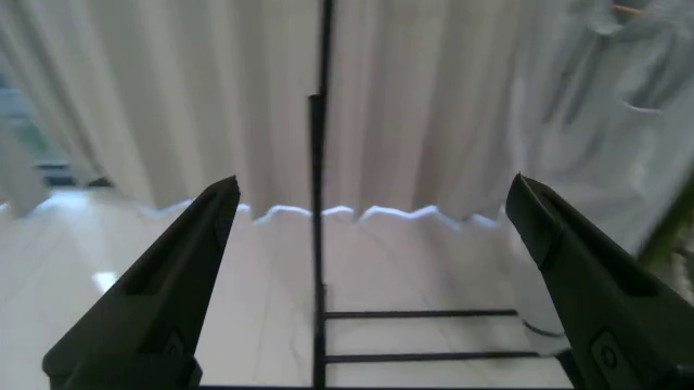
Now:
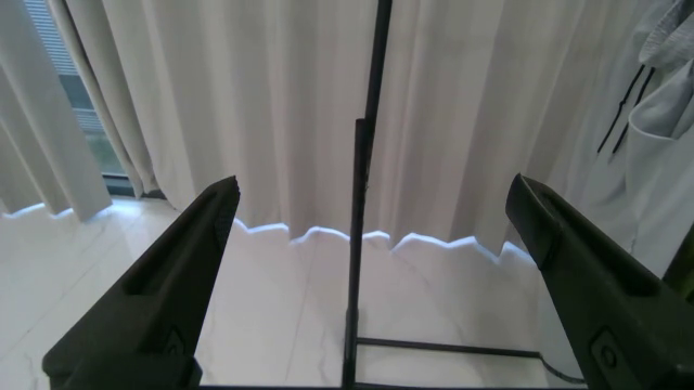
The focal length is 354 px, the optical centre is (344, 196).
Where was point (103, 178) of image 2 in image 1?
[40, 168]
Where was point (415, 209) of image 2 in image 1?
[377, 182]
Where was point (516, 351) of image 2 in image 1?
[477, 311]
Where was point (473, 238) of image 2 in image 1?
[434, 207]
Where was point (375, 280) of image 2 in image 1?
[341, 254]
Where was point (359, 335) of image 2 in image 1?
[327, 310]
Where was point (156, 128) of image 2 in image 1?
[95, 111]
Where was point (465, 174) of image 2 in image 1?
[423, 145]
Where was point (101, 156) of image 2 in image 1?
[35, 145]
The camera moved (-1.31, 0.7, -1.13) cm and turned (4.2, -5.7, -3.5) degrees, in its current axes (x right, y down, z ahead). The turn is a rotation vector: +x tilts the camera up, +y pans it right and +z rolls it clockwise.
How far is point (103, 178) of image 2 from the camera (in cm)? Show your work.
In image 1: (40, 168)
Lens distortion: small
Corrected for the turn = (40, 168) rotated by (-4.2, 5.7, 3.5) degrees = (99, 179)
Shift in x = 99 - 103 = -4 px, too small to triangulate
Depth ≈ 159.7 cm
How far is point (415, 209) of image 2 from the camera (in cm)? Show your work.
In image 1: (377, 182)
Lens distortion: small
Corrected for the turn = (377, 182) rotated by (-4.2, 5.7, 3.5) degrees = (413, 211)
Shift in x = 413 - 415 = -2 px, too small to triangulate
Depth ≈ 143.3 cm
